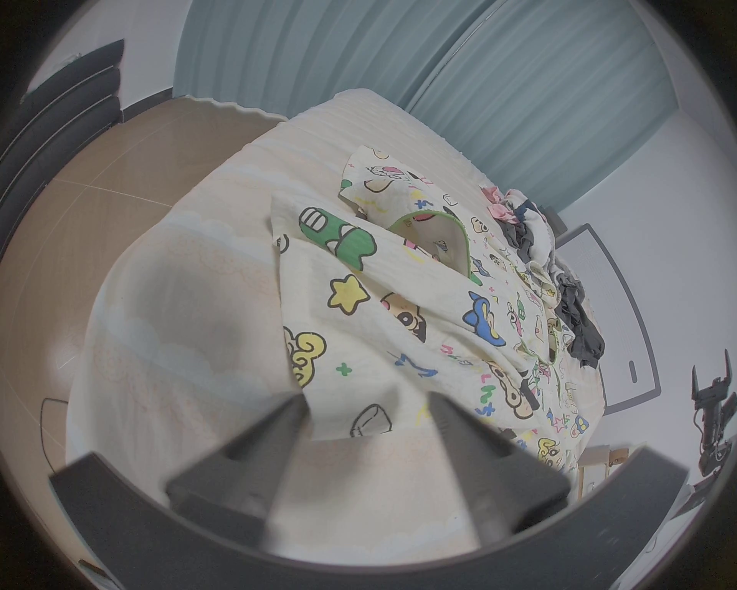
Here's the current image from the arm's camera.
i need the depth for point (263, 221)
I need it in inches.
5.0in, roughly.

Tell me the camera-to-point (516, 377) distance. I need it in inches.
Somewhere near 4.6in.

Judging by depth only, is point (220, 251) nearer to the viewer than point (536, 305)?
yes

